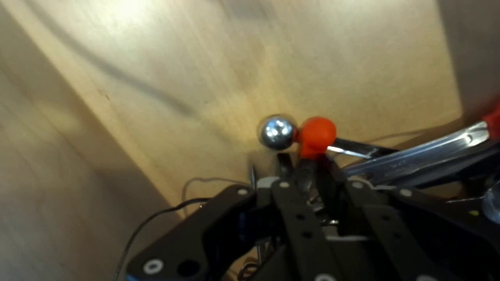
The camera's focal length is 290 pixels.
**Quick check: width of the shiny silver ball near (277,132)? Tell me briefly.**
For the shiny silver ball near (277,132), the width is 2.1 centimeters.

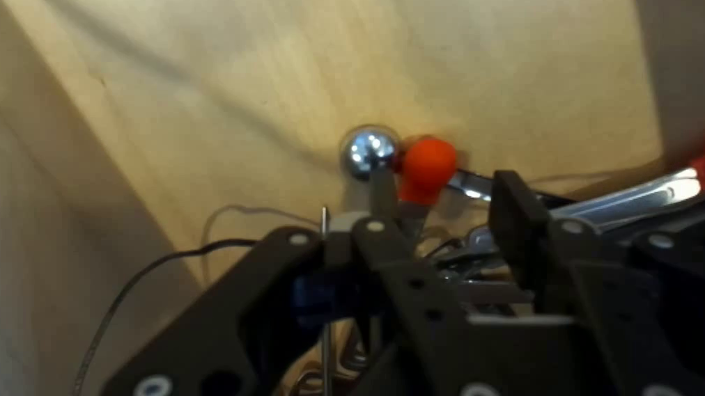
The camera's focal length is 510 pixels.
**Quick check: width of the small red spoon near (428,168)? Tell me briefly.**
For the small red spoon near (428,168), the width is 1.7 centimeters.

